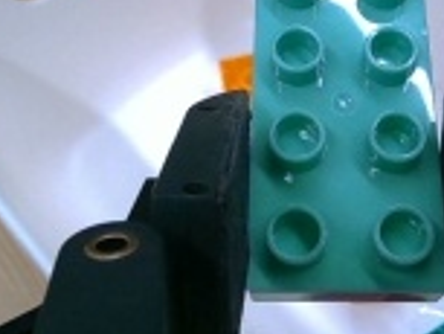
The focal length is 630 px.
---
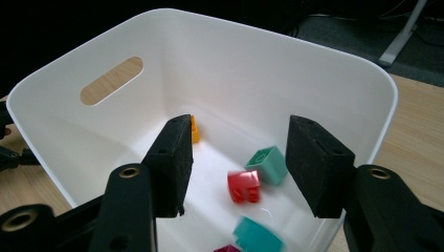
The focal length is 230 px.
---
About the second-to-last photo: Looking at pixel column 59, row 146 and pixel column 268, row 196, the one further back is pixel column 59, row 146.
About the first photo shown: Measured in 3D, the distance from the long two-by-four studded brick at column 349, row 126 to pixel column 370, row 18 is 3.0 centimeters.
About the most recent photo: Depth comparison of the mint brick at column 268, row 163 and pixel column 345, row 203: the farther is the mint brick at column 268, row 163.
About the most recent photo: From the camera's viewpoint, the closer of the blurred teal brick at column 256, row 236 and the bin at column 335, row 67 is the bin.
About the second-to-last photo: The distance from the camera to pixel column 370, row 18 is 13.2 centimeters.
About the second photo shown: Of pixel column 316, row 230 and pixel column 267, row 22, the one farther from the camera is pixel column 267, row 22.
